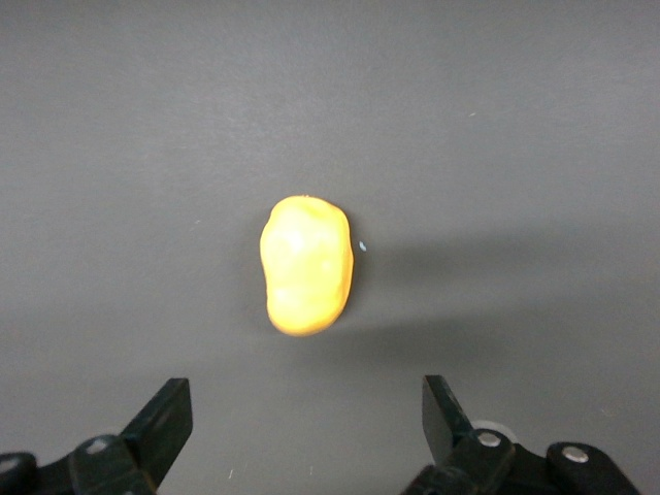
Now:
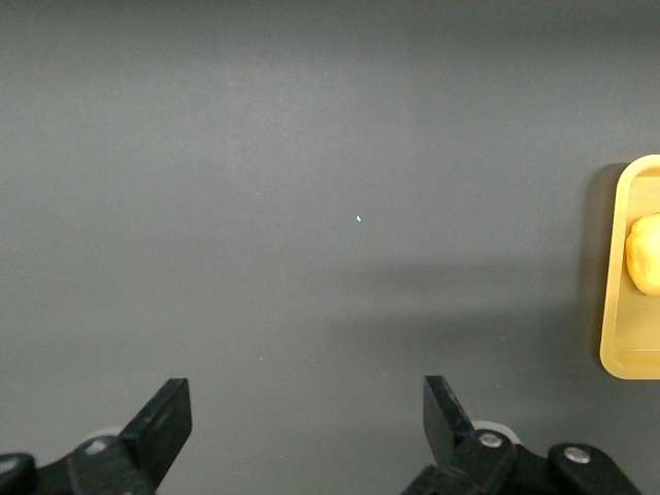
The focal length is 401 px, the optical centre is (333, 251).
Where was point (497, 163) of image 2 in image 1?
[580, 133]
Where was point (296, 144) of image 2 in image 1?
[248, 133]
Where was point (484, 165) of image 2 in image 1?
[558, 139]
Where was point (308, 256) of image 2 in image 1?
hidden
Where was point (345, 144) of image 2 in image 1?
[328, 125]
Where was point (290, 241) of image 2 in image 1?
[254, 290]
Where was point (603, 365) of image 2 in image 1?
out of view
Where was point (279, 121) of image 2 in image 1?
[217, 97]
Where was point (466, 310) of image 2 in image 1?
[545, 374]
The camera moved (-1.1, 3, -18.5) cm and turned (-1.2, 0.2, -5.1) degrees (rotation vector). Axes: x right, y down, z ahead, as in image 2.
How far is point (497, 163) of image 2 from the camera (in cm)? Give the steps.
Match in image 1: (580, 133)
Lens distortion: small
Without the rotation = (580, 133) rotated by (1.2, -0.2, 5.1) degrees = (589, 147)
Disparity in x = 589 - 497 = 92 px
Pixels from centre = 589 - 333 = 256 px
Depth = (focal length * move right - pixels from centre * move ahead) / disparity = (401 * (-1.1) - 256 * (-18.5)) / 92 = (-441.1 - (-4736)) / 92 = 4294.9 / 92 = 46.7 cm
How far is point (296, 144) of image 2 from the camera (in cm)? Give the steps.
Match in image 1: (248, 133)
Lens distortion: small
Without the rotation = (248, 133) rotated by (1.2, -0.2, 5.1) degrees = (257, 117)
Disparity in x = 257 - 296 = -39 px
Pixels from centre = 257 - 333 = -76 px
Depth = (focal length * move right - pixels from centre * move ahead) / disparity = (401 * (-1.1) - (-76) * (-18.5)) / (-39) = (-441.1 - 1406) / (-39) = -1847.1 / (-39) = 47.4 cm
